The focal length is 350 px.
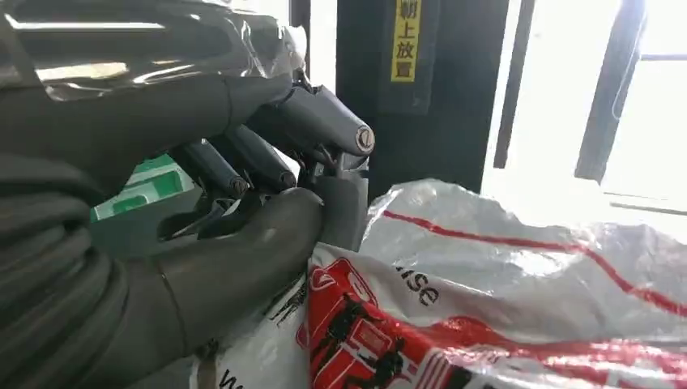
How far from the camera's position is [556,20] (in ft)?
6.576

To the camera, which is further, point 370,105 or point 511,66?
point 511,66

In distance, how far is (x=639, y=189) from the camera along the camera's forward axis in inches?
79.31

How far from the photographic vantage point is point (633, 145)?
197.7cm

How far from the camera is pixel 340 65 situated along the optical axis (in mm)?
338

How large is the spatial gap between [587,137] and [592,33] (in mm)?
587

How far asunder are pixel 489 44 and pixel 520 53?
2243mm

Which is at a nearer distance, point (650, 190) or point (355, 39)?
point (355, 39)

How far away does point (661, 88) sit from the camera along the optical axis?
1.848m

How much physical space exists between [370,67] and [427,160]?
0.102m

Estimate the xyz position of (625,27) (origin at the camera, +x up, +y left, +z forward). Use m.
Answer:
(0.912, -1.494, 1.853)

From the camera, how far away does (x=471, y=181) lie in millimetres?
308

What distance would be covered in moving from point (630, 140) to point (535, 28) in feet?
2.820

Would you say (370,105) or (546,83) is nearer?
(370,105)

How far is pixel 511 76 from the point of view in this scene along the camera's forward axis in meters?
2.208

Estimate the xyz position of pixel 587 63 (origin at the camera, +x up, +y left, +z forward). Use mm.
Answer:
(769, -1379, 1984)

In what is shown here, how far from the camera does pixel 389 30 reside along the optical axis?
308mm

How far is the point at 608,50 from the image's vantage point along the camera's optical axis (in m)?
1.925

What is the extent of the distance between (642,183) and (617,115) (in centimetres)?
42.3

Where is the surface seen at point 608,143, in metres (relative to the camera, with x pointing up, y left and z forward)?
(0.315, -1.548, 2.053)

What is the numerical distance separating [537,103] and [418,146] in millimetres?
2231
